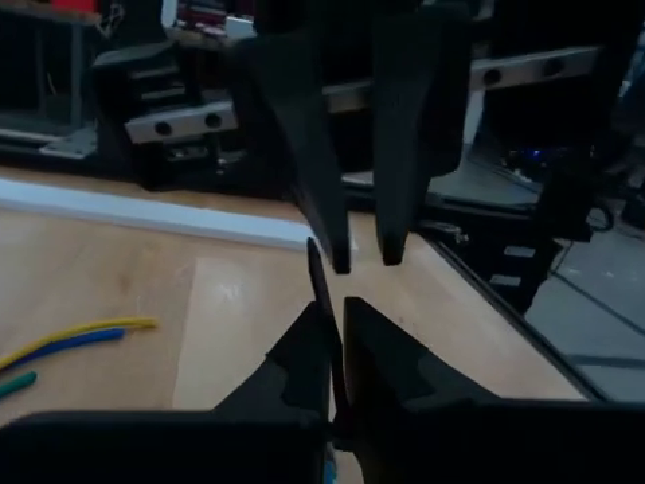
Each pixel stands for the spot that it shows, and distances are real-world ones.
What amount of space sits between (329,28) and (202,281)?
0.219m

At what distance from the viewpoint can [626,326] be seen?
2.286 metres

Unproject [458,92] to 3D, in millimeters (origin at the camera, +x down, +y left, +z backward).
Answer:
(-51, -46, -152)

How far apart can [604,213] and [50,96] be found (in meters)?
3.300

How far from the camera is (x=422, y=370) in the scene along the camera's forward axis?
0.069 metres

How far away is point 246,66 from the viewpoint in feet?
0.451

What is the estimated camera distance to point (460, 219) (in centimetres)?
60.1

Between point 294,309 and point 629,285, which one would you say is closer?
point 294,309

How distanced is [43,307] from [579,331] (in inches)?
92.23

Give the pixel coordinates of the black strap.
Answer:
(320, 291)

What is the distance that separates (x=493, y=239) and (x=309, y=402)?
0.609m

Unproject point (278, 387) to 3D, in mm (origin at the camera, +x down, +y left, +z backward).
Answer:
(21, 6, -63)

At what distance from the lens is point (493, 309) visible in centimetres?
37.2

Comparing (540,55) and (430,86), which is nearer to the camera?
(430,86)

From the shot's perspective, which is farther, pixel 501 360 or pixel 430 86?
pixel 501 360

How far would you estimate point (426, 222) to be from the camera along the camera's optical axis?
0.558 meters

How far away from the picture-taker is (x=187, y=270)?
32.3cm

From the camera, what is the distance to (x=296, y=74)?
13.2 centimetres
